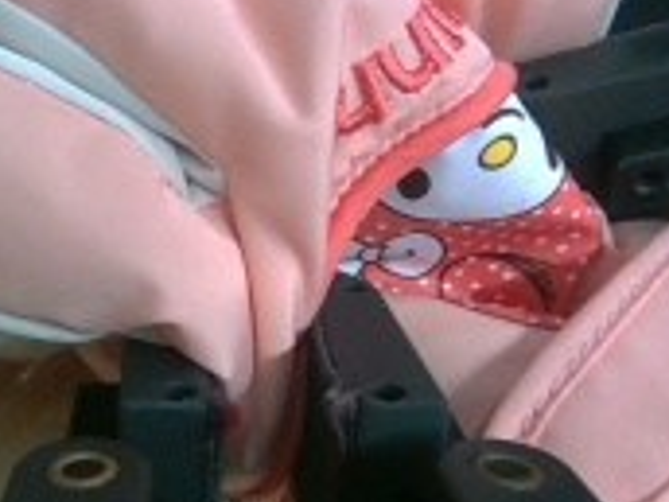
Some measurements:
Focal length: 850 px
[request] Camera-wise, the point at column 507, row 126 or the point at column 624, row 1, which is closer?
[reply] the point at column 507, row 126
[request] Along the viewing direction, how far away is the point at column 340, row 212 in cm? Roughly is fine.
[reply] ~9 cm
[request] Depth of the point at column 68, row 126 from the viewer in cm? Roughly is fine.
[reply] ~7 cm
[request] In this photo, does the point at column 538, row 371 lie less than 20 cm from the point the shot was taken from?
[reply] yes
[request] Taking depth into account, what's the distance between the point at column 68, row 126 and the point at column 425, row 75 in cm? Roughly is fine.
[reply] ~4 cm
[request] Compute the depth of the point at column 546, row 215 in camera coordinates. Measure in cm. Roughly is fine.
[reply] ~10 cm
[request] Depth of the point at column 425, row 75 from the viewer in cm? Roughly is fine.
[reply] ~9 cm
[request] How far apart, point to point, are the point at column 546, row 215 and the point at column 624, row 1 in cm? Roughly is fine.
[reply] ~5 cm
